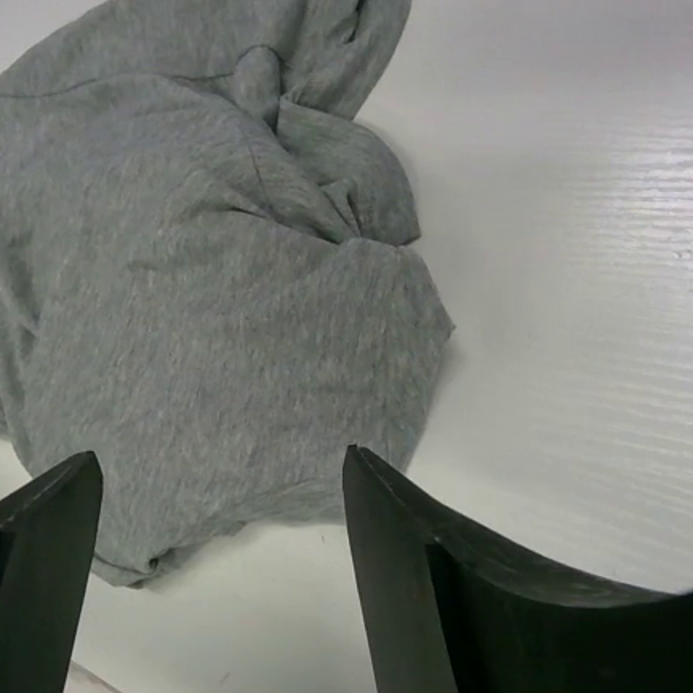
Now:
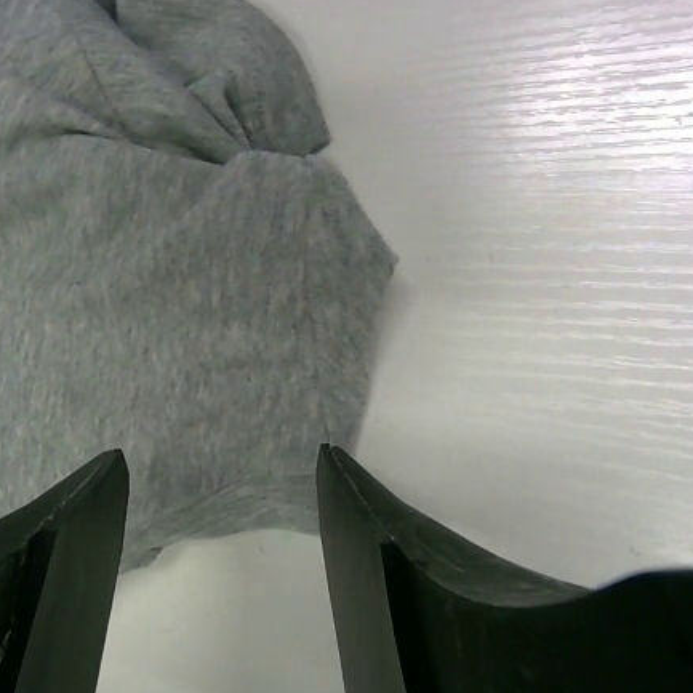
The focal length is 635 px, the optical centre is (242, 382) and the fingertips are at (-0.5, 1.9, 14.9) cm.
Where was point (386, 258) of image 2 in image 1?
[446, 325]
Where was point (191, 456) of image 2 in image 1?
[281, 453]
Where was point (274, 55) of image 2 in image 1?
[386, 172]
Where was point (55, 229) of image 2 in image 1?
[211, 274]
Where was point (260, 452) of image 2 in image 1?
[334, 458]
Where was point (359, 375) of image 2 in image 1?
[417, 410]
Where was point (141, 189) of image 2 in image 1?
[278, 255]
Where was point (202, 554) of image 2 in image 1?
[276, 536]
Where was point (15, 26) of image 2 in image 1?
[206, 132]
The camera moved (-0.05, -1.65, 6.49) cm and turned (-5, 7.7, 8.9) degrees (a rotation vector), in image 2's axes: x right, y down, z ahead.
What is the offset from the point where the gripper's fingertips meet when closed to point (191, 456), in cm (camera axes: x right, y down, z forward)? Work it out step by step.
Same point in image 1: (281, 453)
Lens distortion: small
With the camera's turn undone = (281, 453) rotated by (5, -7.7, -8.9) degrees = (202, 397)
Disparity in y = 397 - 456 = -59 px
Pixels from centre = 397 - 382 = 15 px
Depth = (focal length · move down - pixels from centre · move ahead) / disparity = (635 · (-1.65) - 15 · 6.49) / (-59) = (-1047.75 - 97.35) / (-59) = -1145.1 / (-59) = 19.4 cm
Right of the camera = (x - centre x) · depth / focal length = (191 - 242) · 19.4 / 635 = -1.6 cm
Down from the camera = (y - centre y) · depth / focal length = (456 - 382) · 19.4 / 635 = 2.3 cm
From the fingertips = (right, down, depth) - fingertips = (-1.6, 2.3, 19.4) - (-0.5, 1.9, 14.9) = (-1.1, 0.4, 4.5) cm
Between the fingers? no
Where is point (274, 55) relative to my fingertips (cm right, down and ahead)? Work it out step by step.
Same point in image 1: (386, 172)
Lens distortion: small
With the camera's turn undone = (386, 172) rotated by (5, -7.7, -8.9) degrees = (263, 99)
Disparity in y = 99 - 55 = 44 px
Pixels from centre = 99 - 382 = -283 px
Depth = (focal length · move down - pixels from centre · move ahead) / disparity = (635 · (-1.65) - (-283) · 6.49) / 44 = (-1047.75 - (-1836.67)) / 44 = 788.92 / 44 = 17.9 cm
Right of the camera = (x - centre x) · depth / focal length = (274 - 242) · 17.9 / 635 = 0.9 cm
Down from the camera = (y - centre y) · depth / focal length = (55 - 382) · 17.9 / 635 = -9.2 cm
From the fingertips = (right, down, depth) - fingertips = (0.9, -9.2, 17.9) - (-0.5, 1.9, 14.9) = (1.4, -11.1, 3.0) cm
Between the fingers? no
